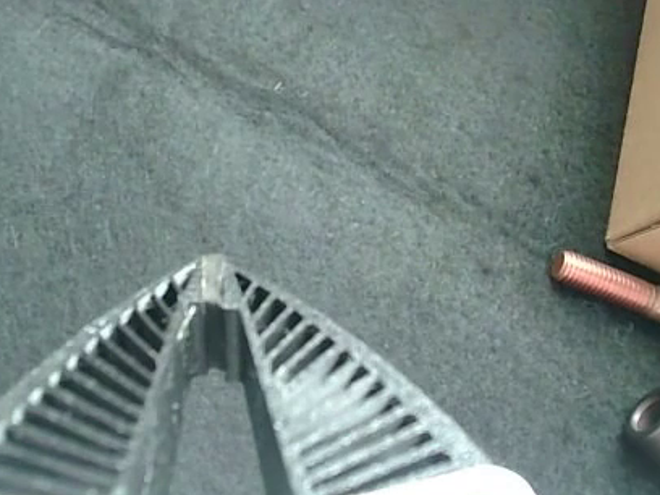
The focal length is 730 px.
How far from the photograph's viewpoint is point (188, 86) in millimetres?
226

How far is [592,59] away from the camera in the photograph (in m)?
0.278

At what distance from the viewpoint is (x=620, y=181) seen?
255 mm

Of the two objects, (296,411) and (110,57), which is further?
(110,57)

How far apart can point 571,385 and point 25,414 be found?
0.171 m

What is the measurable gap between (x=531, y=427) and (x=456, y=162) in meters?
0.085

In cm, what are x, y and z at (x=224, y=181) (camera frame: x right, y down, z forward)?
(-3.2, -1.9, 21.5)

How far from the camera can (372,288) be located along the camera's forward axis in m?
0.214

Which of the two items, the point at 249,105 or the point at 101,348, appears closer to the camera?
the point at 101,348

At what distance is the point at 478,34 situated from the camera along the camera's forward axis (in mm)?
268

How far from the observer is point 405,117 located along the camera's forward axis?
0.799ft

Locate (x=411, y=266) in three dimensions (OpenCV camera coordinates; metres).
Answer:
(0.024, 0.005, 0.220)

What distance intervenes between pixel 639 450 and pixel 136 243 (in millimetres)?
153

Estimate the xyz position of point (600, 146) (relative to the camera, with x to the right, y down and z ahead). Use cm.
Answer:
(9.6, -3.6, 26.2)

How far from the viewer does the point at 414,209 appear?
228mm

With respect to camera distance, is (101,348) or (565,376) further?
(565,376)

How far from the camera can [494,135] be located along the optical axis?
0.251 meters

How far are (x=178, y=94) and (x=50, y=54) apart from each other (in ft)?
0.133

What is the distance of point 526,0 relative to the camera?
0.922 ft

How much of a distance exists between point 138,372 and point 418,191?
144 mm

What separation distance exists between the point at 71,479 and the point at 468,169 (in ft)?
0.596
